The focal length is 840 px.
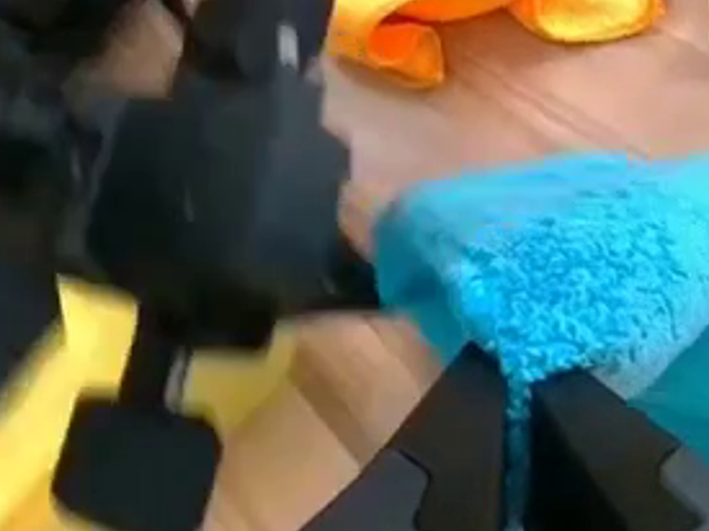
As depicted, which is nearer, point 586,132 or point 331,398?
point 586,132

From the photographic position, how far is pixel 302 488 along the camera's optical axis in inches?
14.62

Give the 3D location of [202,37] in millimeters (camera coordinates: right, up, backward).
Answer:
(-39, 59, -216)

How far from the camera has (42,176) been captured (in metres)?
0.160

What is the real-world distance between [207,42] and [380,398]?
0.193 m

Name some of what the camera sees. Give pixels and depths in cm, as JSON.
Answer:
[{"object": "teal towel", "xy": [547, 341], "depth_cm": 9.9}]

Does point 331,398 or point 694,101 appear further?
point 331,398

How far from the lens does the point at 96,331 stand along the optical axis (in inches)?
14.66

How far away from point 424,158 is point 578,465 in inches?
12.48

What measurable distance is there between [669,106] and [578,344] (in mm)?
257

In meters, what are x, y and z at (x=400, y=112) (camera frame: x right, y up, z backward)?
(0.023, 0.073, -0.396)

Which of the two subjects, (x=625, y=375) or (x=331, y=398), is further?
(x=331, y=398)

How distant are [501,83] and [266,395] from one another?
7.05 inches

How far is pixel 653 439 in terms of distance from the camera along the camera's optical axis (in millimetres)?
74

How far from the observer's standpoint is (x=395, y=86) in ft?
1.317

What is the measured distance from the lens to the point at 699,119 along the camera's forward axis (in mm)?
317

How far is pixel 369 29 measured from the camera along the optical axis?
361mm

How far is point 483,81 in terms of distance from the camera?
37.5 cm
